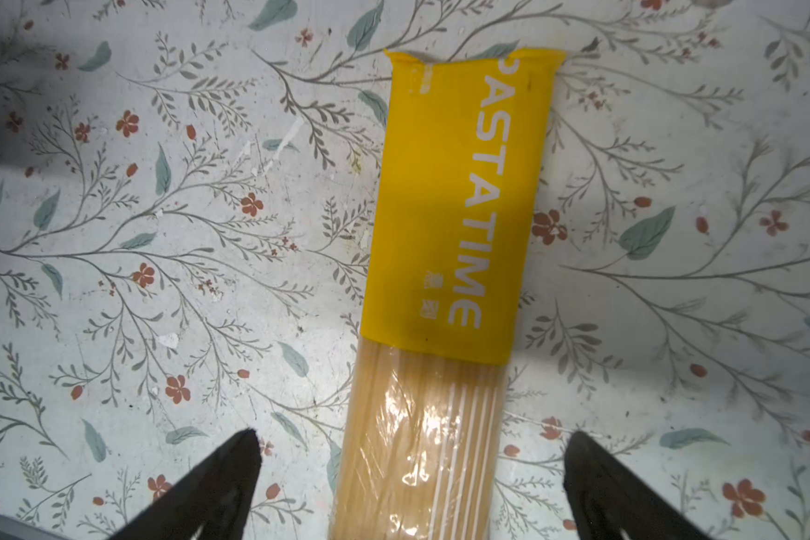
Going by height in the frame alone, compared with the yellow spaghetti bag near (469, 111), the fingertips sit lower.
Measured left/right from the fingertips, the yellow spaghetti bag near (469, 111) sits 27 mm to the right.
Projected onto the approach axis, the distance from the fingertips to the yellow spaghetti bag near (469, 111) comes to 112 mm.
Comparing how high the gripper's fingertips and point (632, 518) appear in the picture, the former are higher.
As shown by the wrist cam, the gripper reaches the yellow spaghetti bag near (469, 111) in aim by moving up.
